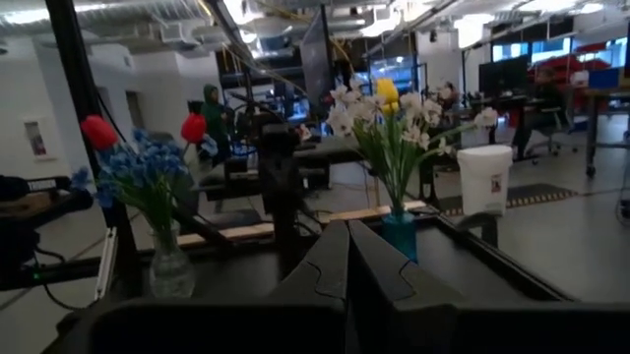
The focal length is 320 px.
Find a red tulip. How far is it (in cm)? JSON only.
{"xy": [96, 129], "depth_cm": 43.7}
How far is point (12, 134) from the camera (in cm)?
443.3
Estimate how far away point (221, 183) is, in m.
1.208
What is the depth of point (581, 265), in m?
2.006
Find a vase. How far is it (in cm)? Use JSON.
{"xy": [171, 270], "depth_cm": 54.3}
